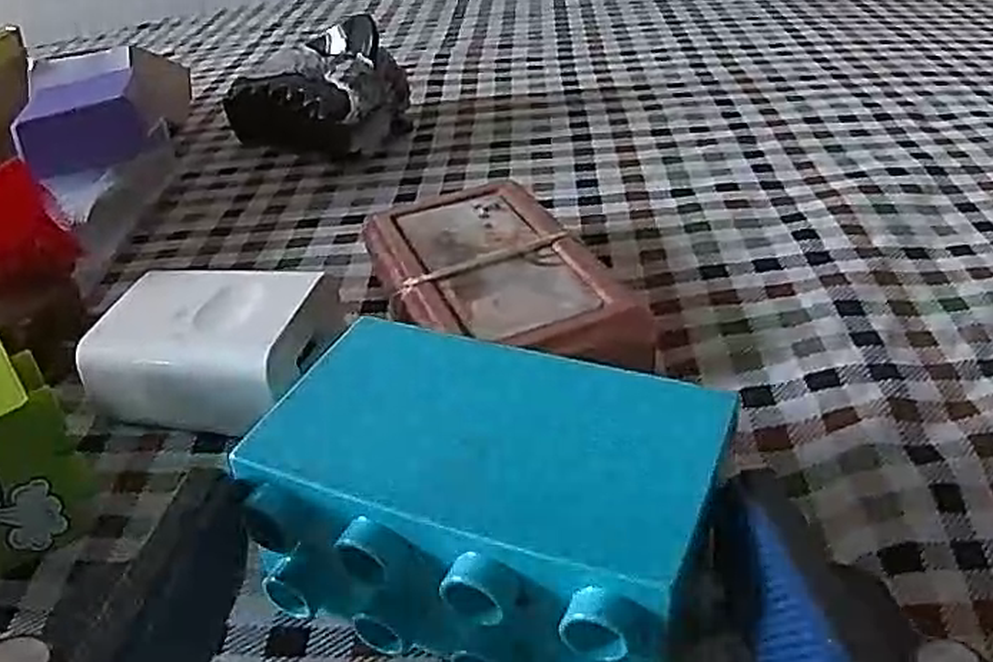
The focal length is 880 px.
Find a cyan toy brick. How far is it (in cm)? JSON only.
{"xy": [502, 511], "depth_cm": 9.9}
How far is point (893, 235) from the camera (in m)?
0.21
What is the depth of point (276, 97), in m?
0.29
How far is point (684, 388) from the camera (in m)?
0.12
